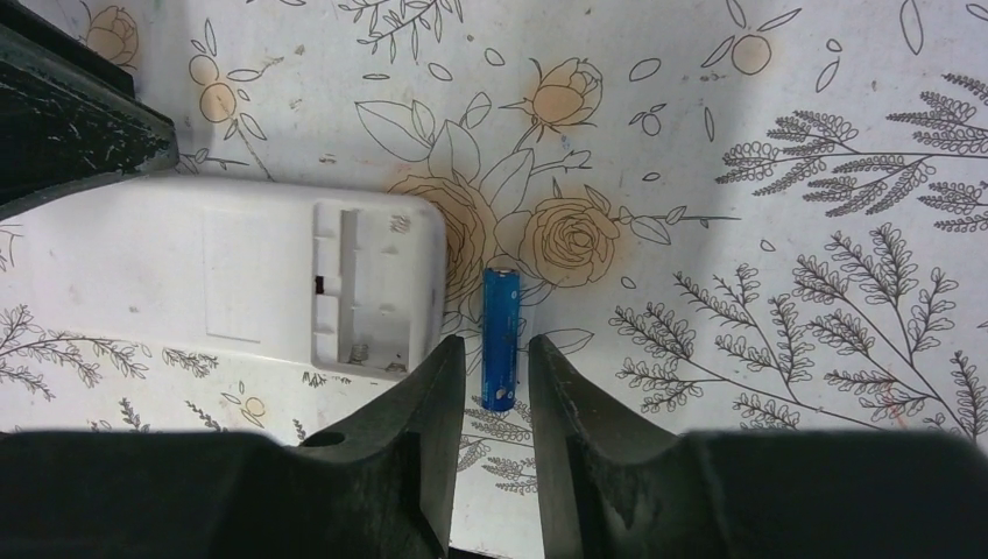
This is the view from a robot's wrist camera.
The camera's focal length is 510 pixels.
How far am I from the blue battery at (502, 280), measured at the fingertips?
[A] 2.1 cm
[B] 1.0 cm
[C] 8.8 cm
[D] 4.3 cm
A
